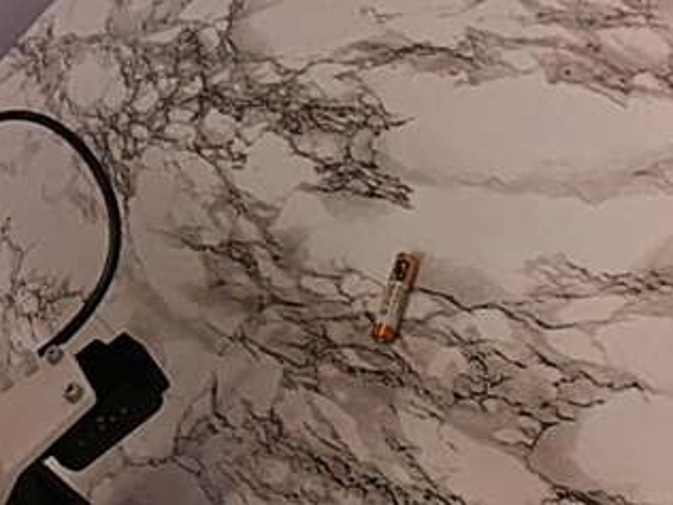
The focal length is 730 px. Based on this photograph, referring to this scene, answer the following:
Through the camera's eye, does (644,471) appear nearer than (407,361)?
Yes

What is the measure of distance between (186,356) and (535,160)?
0.683 ft

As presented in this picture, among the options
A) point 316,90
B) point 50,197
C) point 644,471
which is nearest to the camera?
point 644,471

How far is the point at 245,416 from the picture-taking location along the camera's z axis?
0.352 meters

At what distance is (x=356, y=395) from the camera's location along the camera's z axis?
331mm

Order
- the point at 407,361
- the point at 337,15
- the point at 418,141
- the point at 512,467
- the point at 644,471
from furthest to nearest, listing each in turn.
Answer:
the point at 337,15, the point at 418,141, the point at 407,361, the point at 512,467, the point at 644,471

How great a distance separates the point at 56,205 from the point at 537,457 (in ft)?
1.282

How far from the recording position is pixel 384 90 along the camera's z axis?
421 mm

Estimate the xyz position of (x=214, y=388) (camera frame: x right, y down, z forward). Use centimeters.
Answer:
(-6.2, 7.0, 36.9)

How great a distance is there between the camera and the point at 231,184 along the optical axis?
440 millimetres

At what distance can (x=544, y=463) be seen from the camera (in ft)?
0.912

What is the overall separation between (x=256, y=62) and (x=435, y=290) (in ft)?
0.765

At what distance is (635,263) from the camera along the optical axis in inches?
11.84

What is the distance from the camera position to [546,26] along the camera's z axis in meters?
0.389

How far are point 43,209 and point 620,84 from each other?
1.341 ft

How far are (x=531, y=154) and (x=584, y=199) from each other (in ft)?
0.129

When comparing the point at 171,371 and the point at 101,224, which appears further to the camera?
the point at 101,224

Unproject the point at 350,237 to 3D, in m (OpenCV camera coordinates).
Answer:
(0.007, -0.008, 0.379)

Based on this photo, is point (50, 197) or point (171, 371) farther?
point (50, 197)

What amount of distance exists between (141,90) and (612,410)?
0.417m

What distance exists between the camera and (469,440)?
0.975 ft

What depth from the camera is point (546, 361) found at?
299 mm

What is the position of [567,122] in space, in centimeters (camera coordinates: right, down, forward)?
(11.6, -6.3, 35.2)
